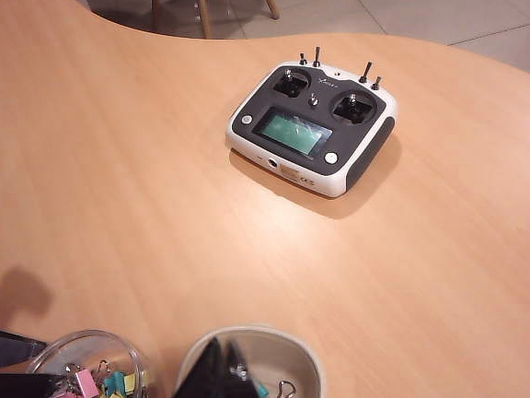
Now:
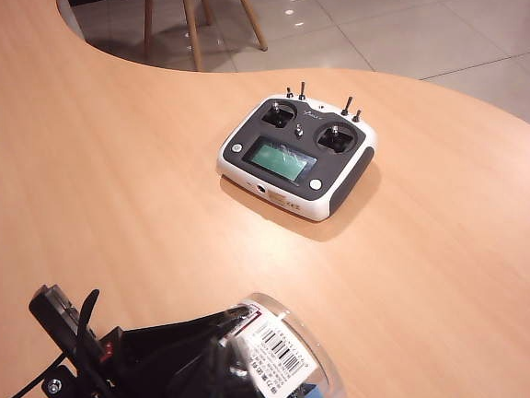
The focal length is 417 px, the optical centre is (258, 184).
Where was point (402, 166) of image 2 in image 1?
[424, 137]
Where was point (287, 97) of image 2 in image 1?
[300, 64]
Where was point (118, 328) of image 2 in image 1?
moved
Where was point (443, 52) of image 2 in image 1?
[464, 17]
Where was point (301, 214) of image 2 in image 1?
[315, 190]
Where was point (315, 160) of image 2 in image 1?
[330, 132]
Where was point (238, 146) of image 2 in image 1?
[248, 118]
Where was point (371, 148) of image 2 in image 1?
[391, 118]
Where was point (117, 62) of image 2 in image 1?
[121, 30]
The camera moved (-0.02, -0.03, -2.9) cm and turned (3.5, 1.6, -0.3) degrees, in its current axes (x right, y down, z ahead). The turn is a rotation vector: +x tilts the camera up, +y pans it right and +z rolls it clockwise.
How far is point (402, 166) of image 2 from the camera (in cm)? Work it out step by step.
In image 1: (424, 137)
Lens distortion: small
Corrected for the turn = (424, 137) rotated by (-3.5, -1.6, 0.3) degrees = (410, 164)
Parallax in x = 410 − 402 = 8 px, too small to triangulate
Estimated depth ≈ 54.8 cm
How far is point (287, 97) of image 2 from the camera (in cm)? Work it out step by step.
In image 1: (300, 64)
Lens distortion: small
Corrected for the turn = (300, 64) rotated by (-3.5, -1.6, 0.3) degrees = (288, 92)
Parallax in y = 92 − 97 = -5 px, too small to triangulate
Estimated depth ≈ 57.5 cm
